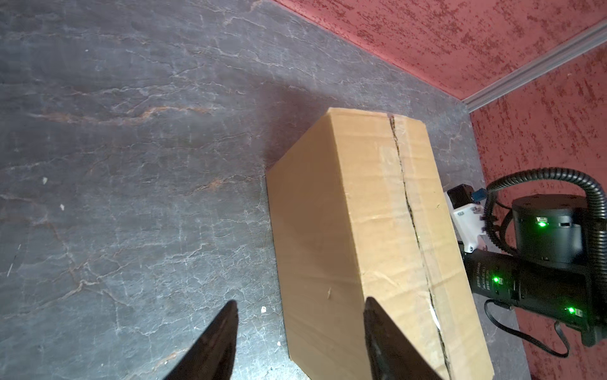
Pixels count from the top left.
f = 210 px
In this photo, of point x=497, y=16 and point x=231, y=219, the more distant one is point x=497, y=16.
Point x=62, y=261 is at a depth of 201 mm.
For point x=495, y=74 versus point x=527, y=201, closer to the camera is point x=527, y=201.
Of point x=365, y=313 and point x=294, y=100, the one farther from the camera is point x=294, y=100.
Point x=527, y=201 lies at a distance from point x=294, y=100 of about 337 mm.
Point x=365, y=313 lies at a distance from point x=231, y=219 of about 222 mm.
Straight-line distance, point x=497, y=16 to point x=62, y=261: 810 mm.
